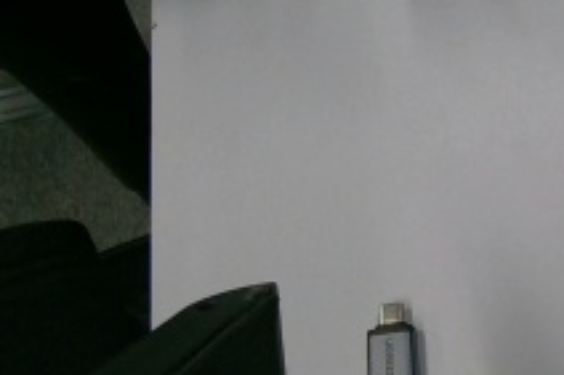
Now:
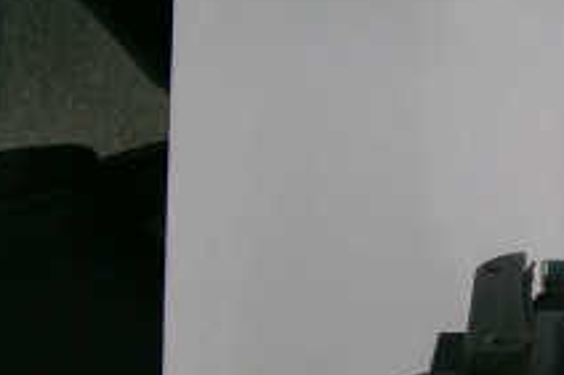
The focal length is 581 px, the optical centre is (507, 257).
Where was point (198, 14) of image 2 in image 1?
[173, 104]
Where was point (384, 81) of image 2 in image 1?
[332, 139]
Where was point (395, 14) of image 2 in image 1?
[337, 88]
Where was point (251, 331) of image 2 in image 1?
hidden
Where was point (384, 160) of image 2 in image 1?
[336, 200]
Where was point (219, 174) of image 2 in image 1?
[197, 227]
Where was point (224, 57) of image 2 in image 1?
[197, 135]
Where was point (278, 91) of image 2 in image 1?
[243, 157]
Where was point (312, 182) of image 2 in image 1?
[276, 224]
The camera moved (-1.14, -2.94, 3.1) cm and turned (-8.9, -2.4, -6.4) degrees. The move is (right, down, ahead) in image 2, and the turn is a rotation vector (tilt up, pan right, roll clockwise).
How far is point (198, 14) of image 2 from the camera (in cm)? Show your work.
In image 1: (173, 104)
Lens distortion: small
Corrected for the turn = (173, 104) rotated by (8.9, 2.4, 6.4) degrees = (211, -30)
Disparity in y = -30 - 14 = -44 px
Pixels from centre = -30 - 257 = -287 px
Depth = (focal length * move down - pixels from centre * move ahead) / disparity = (581 * (-2.94) - (-287) * 3.1) / (-44) = (-1708.14 - (-889.7)) / (-44) = -818.44 / (-44) = 18.6 cm
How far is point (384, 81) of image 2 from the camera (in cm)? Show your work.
In image 1: (332, 139)
Lens distortion: small
Corrected for the turn = (332, 139) rotated by (8.9, 2.4, 6.4) degrees = (370, 25)
Disparity in y = 25 - 81 = -56 px
Pixels from centre = 25 - 257 = -232 px
Depth = (focal length * move down - pixels from centre * move ahead) / disparity = (581 * (-2.94) - (-232) * 3.1) / (-56) = (-1708.14 - (-719.2)) / (-56) = -988.94 / (-56) = 17.7 cm
